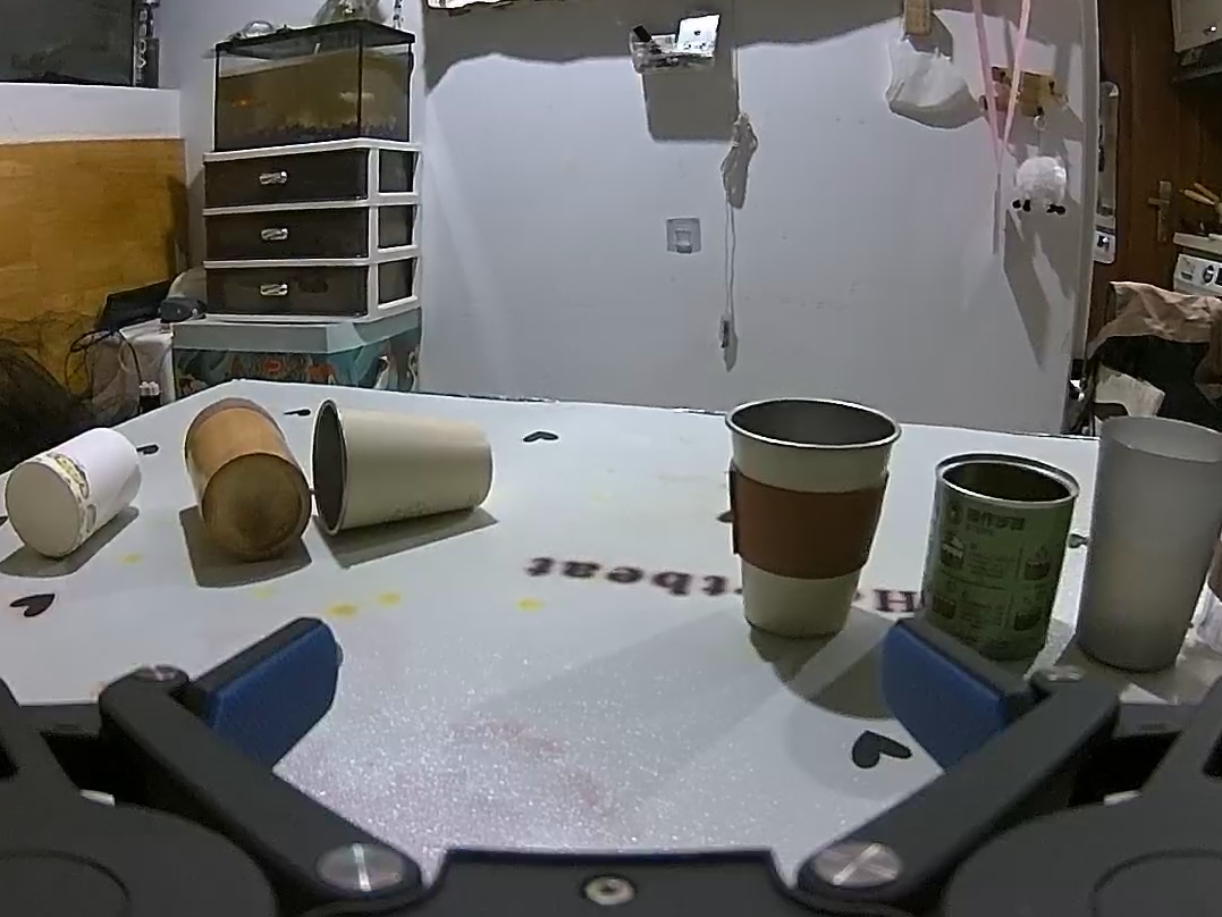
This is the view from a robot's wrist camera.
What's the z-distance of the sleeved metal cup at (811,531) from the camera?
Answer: approx. 37.2 centimetres
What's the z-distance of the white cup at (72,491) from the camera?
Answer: approx. 43.1 centimetres
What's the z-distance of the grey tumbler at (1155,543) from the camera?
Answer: approx. 32.2 centimetres
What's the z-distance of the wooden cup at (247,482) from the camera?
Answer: approx. 45.0 centimetres
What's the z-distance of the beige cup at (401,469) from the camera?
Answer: approx. 49.6 centimetres
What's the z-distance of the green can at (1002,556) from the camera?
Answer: approx. 35.2 centimetres
